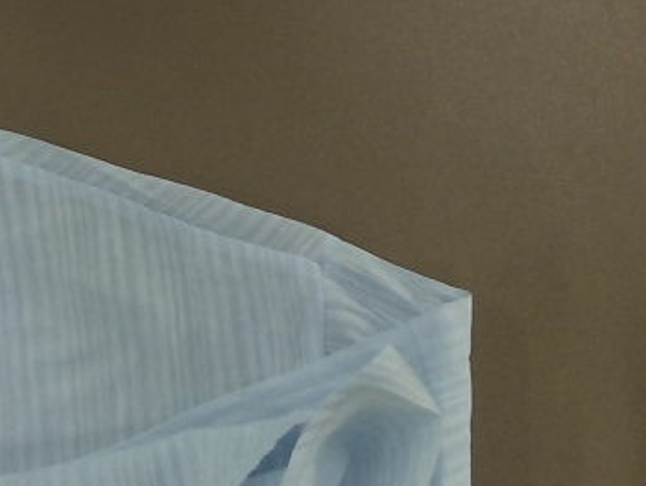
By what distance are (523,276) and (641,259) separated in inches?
1.44

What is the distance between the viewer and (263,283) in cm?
27.6

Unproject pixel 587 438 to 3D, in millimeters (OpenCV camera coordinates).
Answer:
(80, 59, 260)

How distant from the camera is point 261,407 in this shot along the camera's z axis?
26.9 centimetres

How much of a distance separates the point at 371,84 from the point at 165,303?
0.100m

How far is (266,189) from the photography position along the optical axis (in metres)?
0.283

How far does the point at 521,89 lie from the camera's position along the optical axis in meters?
0.281

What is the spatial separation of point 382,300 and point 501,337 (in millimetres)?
38

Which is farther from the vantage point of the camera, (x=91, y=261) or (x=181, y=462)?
(x=91, y=261)

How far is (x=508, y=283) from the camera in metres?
0.270

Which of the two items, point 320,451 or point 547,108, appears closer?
point 320,451

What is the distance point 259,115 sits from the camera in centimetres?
28.8

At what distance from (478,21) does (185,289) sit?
0.433 feet

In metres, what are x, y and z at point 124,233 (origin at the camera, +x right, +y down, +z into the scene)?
(-0.066, -0.003, 0.284)

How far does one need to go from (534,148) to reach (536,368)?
0.070 meters

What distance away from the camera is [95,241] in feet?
0.933

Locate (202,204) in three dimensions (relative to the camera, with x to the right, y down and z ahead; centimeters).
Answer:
(-4.0, -1.3, 28.3)

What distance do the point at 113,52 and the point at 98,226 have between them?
0.202 ft

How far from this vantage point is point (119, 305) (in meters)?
0.280

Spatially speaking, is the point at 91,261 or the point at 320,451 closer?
the point at 320,451

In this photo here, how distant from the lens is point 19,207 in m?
0.288
